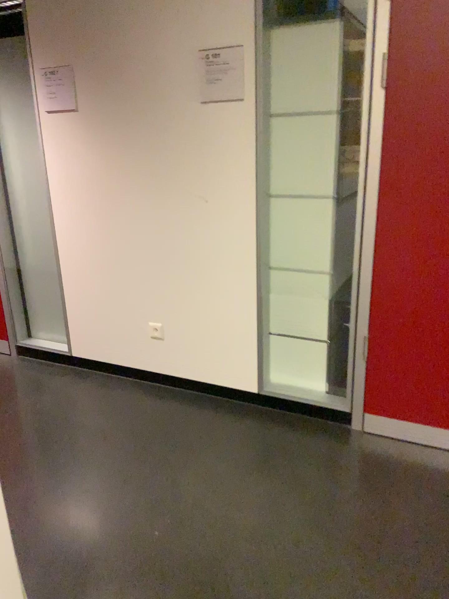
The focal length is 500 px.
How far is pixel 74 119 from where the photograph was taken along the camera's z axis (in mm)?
2564

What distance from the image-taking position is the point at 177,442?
231cm

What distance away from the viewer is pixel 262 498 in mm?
1936

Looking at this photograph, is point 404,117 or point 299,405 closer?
point 404,117

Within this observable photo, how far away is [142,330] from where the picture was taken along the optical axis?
2.78 meters

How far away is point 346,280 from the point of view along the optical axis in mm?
2318

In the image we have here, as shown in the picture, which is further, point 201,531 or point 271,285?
point 271,285

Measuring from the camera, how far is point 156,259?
259cm

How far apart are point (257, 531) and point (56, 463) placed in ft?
3.13

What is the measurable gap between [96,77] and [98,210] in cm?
66

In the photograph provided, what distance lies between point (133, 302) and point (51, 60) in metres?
1.30

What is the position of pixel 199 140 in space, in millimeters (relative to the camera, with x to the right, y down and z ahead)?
(-114, -703, 2293)

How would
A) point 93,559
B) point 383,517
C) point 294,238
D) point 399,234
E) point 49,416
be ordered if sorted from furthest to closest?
1. point 49,416
2. point 294,238
3. point 399,234
4. point 383,517
5. point 93,559

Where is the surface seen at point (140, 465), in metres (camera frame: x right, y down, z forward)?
(-0.36, 0.75, 2.15)

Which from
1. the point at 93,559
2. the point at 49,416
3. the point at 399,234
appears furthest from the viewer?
the point at 49,416

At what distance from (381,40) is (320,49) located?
0.95ft

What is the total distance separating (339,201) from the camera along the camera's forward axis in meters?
2.20

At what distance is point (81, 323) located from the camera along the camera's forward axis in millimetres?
2965

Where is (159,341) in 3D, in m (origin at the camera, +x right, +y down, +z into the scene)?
(-0.36, 0.27, 2.75)

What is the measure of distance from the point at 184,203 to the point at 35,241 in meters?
1.19

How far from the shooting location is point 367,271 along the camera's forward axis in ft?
6.97

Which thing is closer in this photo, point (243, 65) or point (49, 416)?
point (243, 65)

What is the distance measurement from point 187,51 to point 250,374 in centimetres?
155
